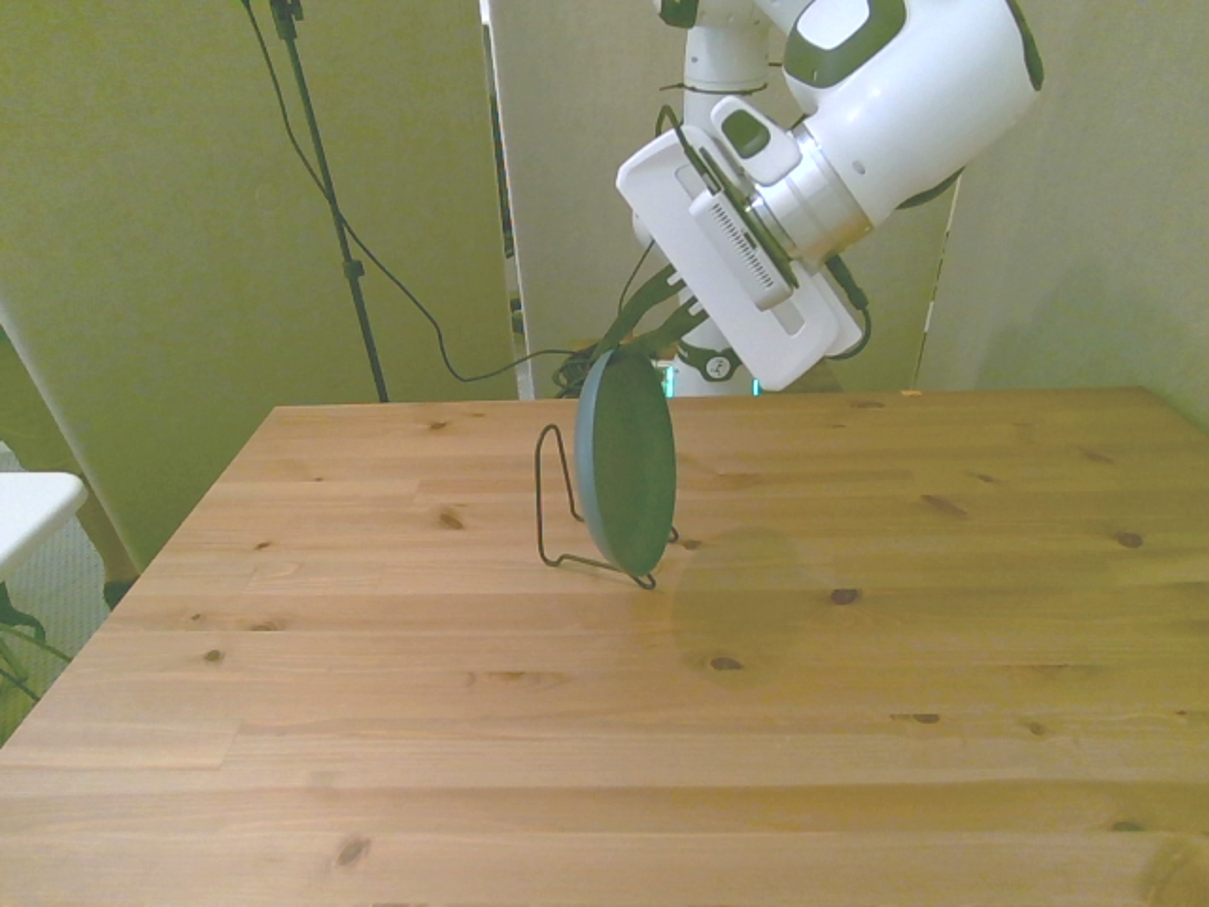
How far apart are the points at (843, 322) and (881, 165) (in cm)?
10.6
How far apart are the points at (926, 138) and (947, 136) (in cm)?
1.2
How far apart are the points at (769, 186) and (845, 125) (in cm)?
5.6
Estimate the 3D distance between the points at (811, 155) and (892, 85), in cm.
5.8
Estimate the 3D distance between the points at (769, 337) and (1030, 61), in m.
0.219
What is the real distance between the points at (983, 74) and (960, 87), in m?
0.013
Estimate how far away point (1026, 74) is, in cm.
43.2
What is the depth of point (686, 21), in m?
0.833
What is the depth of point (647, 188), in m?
0.530
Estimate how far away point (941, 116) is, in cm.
44.0
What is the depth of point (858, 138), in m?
0.460
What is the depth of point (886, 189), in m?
0.473
